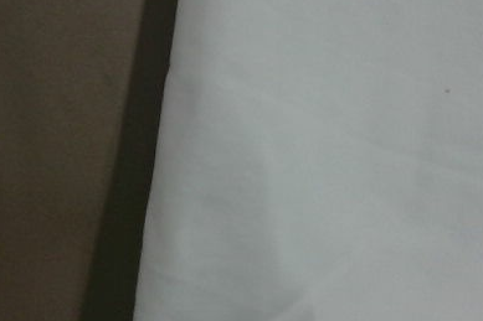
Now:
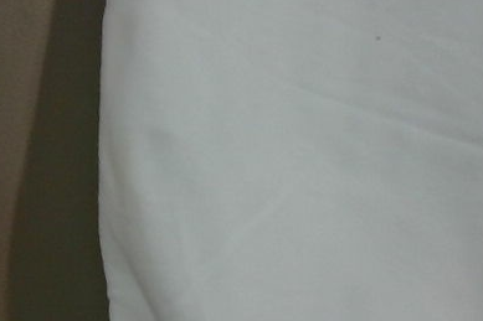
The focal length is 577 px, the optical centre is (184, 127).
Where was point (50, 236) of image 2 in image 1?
[123, 299]
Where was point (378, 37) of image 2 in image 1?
[445, 90]
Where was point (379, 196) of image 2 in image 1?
[448, 252]
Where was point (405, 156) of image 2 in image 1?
[474, 211]
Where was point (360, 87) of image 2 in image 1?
[428, 141]
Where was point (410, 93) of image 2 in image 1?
[479, 146]
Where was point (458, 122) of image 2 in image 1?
out of view
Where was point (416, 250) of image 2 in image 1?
out of view
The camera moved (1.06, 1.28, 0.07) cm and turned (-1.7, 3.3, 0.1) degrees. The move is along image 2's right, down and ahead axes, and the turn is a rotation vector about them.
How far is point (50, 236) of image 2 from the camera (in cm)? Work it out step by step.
Match in image 1: (123, 299)
Lens distortion: small
With the camera's turn undone = (123, 299) rotated by (1.7, -3.3, -0.1) degrees = (90, 282)
Disparity in y = 282 - 236 = 46 px
Pixels from centre = 282 - 127 = 155 px
Depth = (focal length · move down - pixels from centre · move ahead) / disparity = (577 · 1.28 - 155 · 0.07) / 46 = (738.56 - 10.85) / 46 = 727.71 / 46 = 15.8 cm
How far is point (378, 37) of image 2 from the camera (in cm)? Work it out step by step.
Match in image 1: (445, 90)
Lens distortion: small
With the camera's turn undone = (445, 90) rotated by (1.7, -3.3, -0.1) degrees = (406, 73)
Disparity in y = 73 - 37 = 36 px
Pixels from centre = 73 - 127 = -54 px
Depth = (focal length · move down - pixels from centre · move ahead) / disparity = (577 · 1.28 - (-54) · 0.07) / 36 = (738.56 - (-3.78)) / 36 = 742.34 / 36 = 20.6 cm
